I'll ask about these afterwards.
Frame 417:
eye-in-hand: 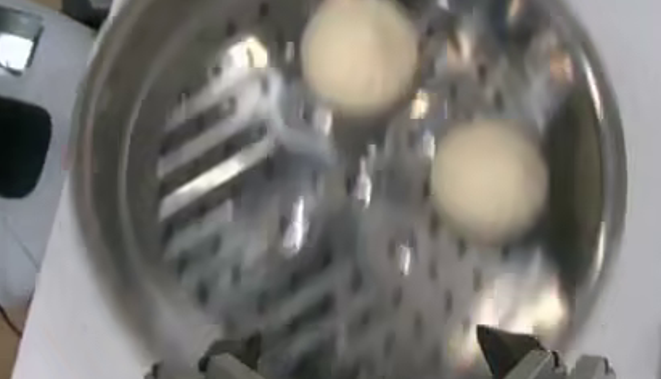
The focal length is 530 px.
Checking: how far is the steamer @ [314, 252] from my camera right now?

About 341 millimetres.

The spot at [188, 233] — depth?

About 334 millimetres.

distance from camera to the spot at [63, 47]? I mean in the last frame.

About 1003 millimetres.

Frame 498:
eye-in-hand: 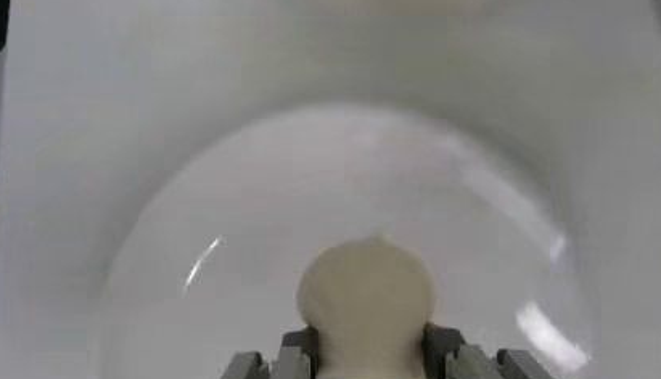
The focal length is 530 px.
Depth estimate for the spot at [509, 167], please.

About 371 millimetres.

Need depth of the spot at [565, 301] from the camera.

About 347 millimetres.

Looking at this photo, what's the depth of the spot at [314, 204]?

About 345 millimetres.

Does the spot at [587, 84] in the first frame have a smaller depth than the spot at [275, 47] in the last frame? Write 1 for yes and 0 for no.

1

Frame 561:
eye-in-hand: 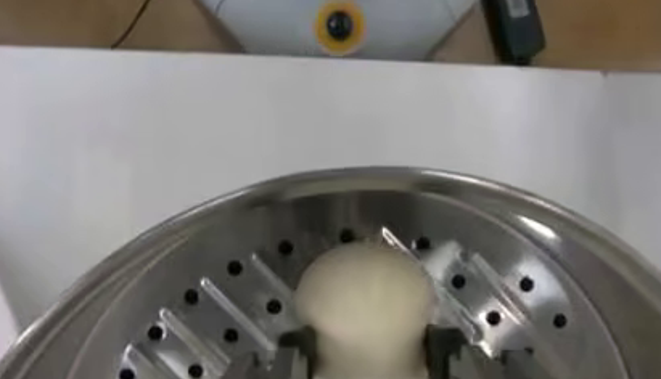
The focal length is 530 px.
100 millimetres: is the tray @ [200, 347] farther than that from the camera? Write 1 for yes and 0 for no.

1

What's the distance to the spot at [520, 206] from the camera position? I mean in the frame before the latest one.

About 346 millimetres.

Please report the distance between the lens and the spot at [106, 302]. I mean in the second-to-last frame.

About 322 millimetres.

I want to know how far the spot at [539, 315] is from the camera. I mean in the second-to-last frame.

About 350 millimetres.

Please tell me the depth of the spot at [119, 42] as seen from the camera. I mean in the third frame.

About 1120 millimetres.

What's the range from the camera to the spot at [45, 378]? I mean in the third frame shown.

About 212 millimetres.

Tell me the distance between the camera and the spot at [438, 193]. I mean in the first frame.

About 348 millimetres.

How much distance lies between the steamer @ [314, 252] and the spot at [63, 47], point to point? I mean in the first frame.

About 872 millimetres.

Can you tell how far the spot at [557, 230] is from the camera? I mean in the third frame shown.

About 181 millimetres.

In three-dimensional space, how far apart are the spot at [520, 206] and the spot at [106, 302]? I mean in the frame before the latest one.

About 268 millimetres.

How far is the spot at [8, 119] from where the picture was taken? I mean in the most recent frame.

About 375 millimetres.

